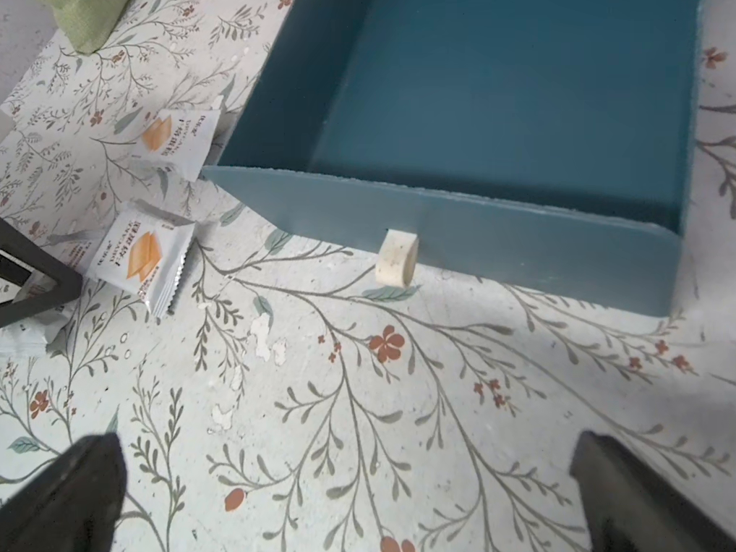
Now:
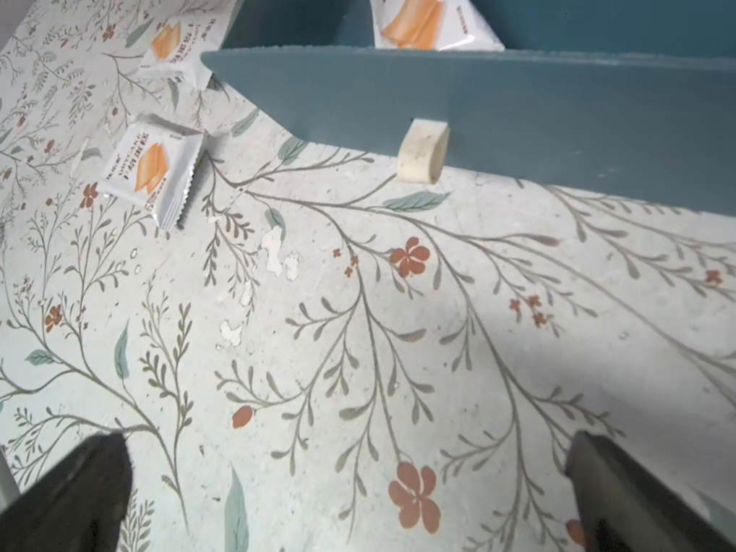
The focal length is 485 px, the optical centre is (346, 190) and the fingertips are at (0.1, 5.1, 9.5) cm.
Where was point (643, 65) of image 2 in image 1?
[562, 216]
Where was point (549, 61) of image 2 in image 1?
[494, 206]
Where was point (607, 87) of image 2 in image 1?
[539, 226]
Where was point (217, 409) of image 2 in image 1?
[210, 493]
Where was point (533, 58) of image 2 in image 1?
[482, 202]
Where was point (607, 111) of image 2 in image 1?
[540, 239]
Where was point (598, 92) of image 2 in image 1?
[533, 229]
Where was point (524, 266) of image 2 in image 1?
[485, 353]
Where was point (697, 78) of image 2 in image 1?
[599, 227]
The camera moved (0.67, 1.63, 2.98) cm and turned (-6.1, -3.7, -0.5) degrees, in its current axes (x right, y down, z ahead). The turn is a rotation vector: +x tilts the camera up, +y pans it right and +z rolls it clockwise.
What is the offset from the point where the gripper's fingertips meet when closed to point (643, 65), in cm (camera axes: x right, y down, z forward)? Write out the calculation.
Match in image 1: (562, 216)
Lens distortion: small, but non-square pixels can throw off triangulation
Estimated depth ≈ 9.9 cm
Right of the camera ≈ 6.1 cm
Down from the camera ≈ -2.4 cm
Offset = (right, down, depth) - fingertips = (6.1, -2.4, 9.9) - (0.1, 5.1, 9.5) = (6.0, -7.5, 0.4) cm
Is that point where the fingertips would close? no
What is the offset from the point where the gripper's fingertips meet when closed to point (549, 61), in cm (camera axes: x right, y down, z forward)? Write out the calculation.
Match in image 1: (494, 206)
Lens distortion: small, but non-square pixels can throw off triangulation
Estimated depth ≈ 11.2 cm
Right of the camera ≈ 4.7 cm
Down from the camera ≈ -2.8 cm
Offset = (right, down, depth) - fingertips = (4.7, -2.8, 11.2) - (0.1, 5.1, 9.5) = (4.6, -7.9, 1.7) cm
Is that point where the fingertips would close? no
